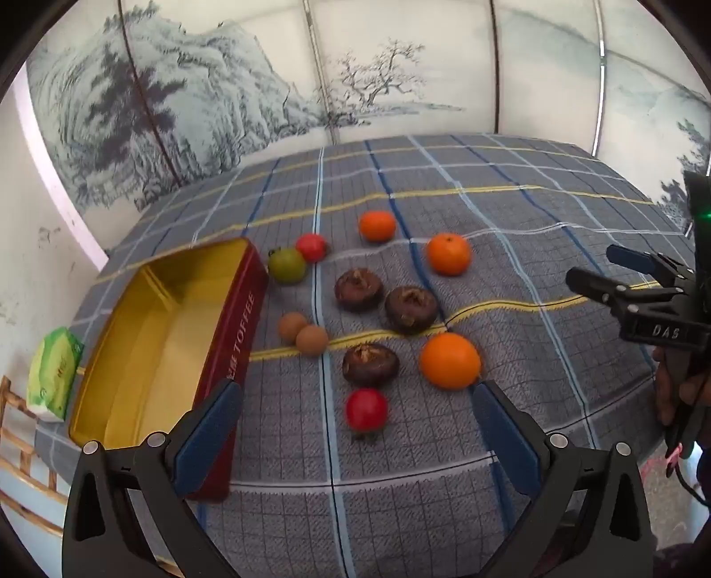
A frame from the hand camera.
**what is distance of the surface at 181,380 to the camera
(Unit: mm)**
201 mm

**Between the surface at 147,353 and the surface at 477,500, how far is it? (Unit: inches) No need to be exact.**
13 in

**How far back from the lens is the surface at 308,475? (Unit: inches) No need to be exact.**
6 in

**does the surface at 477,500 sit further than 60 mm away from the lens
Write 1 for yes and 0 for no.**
1

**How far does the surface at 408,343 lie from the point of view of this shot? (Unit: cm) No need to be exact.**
19 cm

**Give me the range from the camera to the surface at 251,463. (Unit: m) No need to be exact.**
0.15 m

